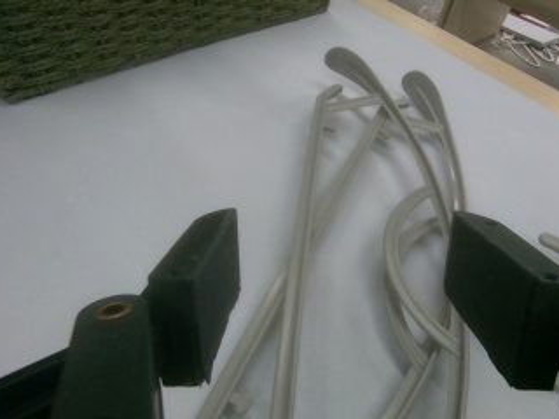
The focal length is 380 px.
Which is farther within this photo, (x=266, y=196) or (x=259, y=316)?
(x=266, y=196)

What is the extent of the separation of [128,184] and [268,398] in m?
0.177

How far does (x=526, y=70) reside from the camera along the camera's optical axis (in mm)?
1758

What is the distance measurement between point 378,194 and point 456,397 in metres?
0.147

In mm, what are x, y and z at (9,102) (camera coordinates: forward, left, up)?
(329, 222, 89)

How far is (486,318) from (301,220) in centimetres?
18.5

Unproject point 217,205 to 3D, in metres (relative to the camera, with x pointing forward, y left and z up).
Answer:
(0.275, 0.043, 0.003)

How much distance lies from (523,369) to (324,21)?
47.6 centimetres

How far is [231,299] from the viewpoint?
0.091m

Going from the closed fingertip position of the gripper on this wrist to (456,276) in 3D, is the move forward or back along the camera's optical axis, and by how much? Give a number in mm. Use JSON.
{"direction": "back", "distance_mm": 19}

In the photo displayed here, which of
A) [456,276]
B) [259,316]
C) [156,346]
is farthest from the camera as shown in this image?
[259,316]

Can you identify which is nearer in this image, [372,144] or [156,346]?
[156,346]

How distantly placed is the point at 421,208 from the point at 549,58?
2161mm

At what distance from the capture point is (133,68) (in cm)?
37.4

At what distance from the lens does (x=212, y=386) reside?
7.80 inches

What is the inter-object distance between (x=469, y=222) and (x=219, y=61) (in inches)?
14.04

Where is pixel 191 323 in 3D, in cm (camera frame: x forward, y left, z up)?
(7.1, 1.6, -2.1)

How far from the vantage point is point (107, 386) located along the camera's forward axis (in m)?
0.052

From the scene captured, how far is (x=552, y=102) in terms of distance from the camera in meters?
0.421

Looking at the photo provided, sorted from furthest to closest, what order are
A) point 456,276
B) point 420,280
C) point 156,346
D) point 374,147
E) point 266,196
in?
point 374,147
point 266,196
point 420,280
point 456,276
point 156,346

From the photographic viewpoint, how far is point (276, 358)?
0.679 ft

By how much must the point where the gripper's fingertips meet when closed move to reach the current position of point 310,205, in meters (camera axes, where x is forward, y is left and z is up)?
(0.156, -0.004, 0.010)

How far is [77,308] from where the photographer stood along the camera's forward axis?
0.223 m

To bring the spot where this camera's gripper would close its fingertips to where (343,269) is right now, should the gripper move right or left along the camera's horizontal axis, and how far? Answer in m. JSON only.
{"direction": "right", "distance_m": 0.024}

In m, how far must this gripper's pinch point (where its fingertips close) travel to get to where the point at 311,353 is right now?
0.124

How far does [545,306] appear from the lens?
2.57 inches

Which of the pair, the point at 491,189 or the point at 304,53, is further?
the point at 304,53
